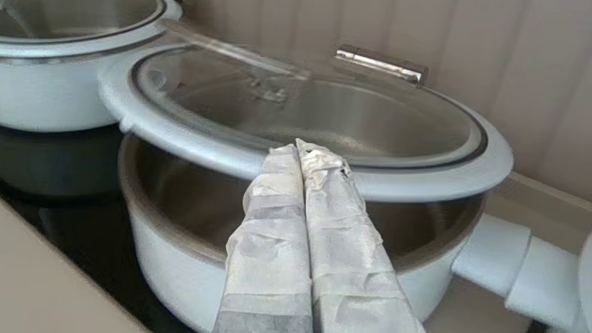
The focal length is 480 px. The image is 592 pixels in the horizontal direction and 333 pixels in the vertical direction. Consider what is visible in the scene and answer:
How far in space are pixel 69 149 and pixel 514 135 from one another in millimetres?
552

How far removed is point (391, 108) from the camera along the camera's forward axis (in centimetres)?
54.1

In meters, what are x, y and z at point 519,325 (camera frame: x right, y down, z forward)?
(0.198, 0.142, 0.428)

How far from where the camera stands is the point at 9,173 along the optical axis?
549mm

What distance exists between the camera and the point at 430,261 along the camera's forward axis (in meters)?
0.345

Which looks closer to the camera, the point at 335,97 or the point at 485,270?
the point at 485,270

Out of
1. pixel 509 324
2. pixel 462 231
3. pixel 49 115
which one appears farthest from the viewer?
pixel 49 115

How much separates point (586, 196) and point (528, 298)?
26.2cm

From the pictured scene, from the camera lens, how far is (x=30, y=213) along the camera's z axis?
19.39 inches

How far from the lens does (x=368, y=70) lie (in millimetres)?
573

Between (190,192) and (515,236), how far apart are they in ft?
1.018

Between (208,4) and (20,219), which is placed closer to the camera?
(20,219)

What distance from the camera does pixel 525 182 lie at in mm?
569

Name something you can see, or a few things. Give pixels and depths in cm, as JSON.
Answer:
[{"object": "pot", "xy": [171, 270], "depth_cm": 36.3}]

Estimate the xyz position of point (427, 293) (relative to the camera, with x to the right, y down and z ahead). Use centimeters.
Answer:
(10.3, 10.1, 38.0)

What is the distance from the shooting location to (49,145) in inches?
23.63

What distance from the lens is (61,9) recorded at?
0.786m
